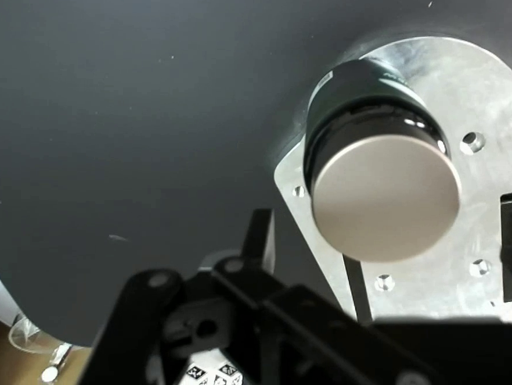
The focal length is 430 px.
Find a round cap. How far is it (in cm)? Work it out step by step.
Position in the image: (387, 183)
Endpoints: (312, 197), (459, 197)
Apparent size = 459 - 312 = 147 px
Real size ≈ 5.3 cm
Distance = focal length × real size / apparent size = 430 × 5.3 / 147 = 15.5 cm
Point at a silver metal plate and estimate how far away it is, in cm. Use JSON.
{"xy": [439, 285], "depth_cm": 31.4}
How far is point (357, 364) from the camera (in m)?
0.07
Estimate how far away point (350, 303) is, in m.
0.33
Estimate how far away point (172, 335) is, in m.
0.10
